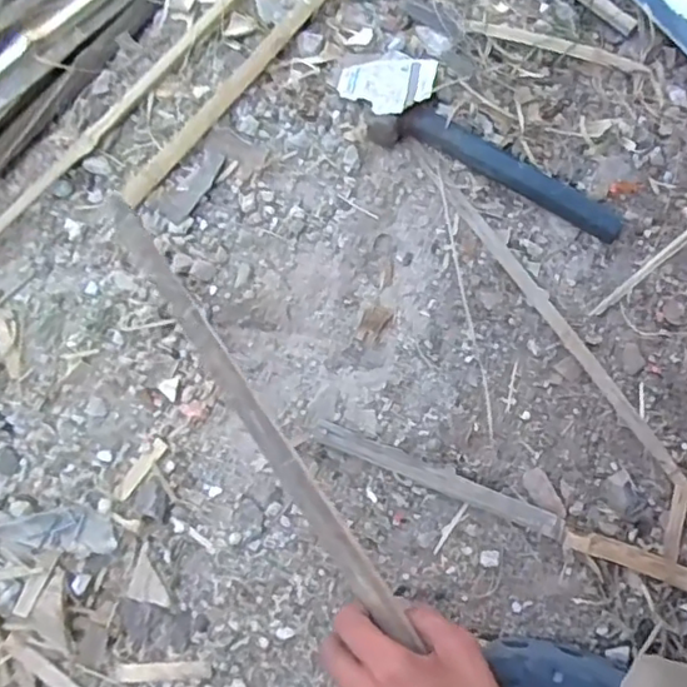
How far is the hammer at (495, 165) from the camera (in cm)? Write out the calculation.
Edge pixels: (372, 117), (622, 226)
Actual size parallel to the image plane: about 23.7 cm
Size in pixels = sqrt((622 - 372)^2 + (226 - 117)^2) = 273 px
Focal length: about 720 px
Depth = focal length * actual size / size in pixels = 720 * 23.7 / 273 = 62.5 cm
